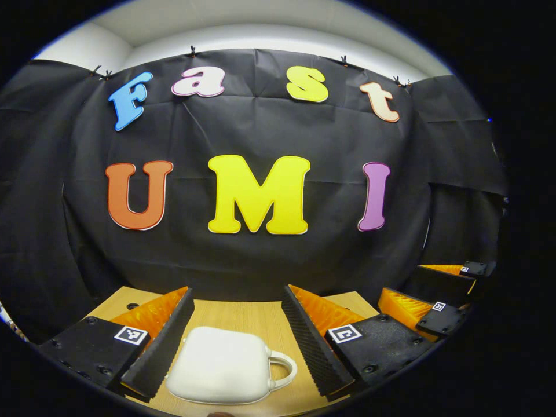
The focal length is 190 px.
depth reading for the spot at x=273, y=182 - 0.609m
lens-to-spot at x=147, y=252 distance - 0.541m
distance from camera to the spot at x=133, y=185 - 0.515m
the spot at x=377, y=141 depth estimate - 0.672m
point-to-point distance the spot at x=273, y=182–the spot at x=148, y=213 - 0.463m
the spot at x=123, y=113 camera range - 0.462m
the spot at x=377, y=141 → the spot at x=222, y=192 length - 0.697m
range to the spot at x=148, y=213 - 0.534m
